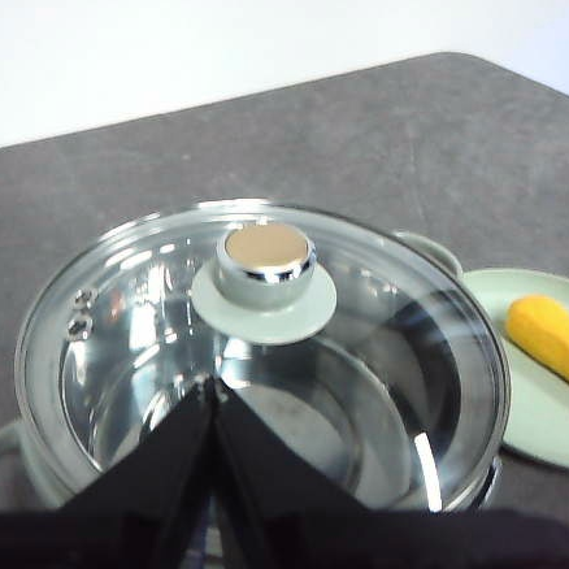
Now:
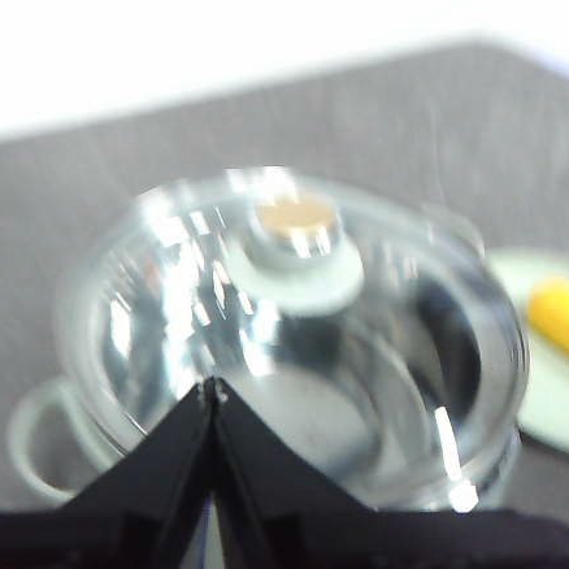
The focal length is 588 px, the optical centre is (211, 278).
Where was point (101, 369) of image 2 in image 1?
[60, 401]
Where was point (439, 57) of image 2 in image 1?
[416, 72]
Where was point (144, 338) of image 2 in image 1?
[107, 368]
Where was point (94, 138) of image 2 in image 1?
[67, 153]
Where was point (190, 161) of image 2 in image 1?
[165, 177]
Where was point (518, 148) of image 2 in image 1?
[495, 163]
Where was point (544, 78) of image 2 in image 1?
[520, 93]
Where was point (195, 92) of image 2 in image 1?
[171, 107]
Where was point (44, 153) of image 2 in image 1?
[15, 169]
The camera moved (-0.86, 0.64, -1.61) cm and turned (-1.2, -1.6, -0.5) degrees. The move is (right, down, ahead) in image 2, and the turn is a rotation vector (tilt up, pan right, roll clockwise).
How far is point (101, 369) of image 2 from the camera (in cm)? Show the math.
Match in image 1: (60, 401)
Lens distortion: small
With the camera's turn undone = (60, 401) rotated by (1.2, 1.6, 0.5) degrees = (77, 386)
Shift in x = 77 - 101 = -24 px
Pixels from centre = 77 - 211 = -134 px
Depth = (focal length * move right - pixels from centre * move ahead) / shift = (588 * (-0.86) - (-134) * (-1.61)) / (-24) = (-505.68 - 215.74) / (-24) = -721.42 / (-24) = 30.1 cm
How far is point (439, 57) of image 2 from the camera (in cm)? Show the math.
Match in image 1: (416, 72)
Lens distortion: small
With the camera's turn undone = (416, 72) rotated by (1.2, 1.6, 0.5) degrees = (438, 58)
Shift in x = 438 - 439 = -1 px, too small to triangulate
Depth by eye ~ 92.2 cm
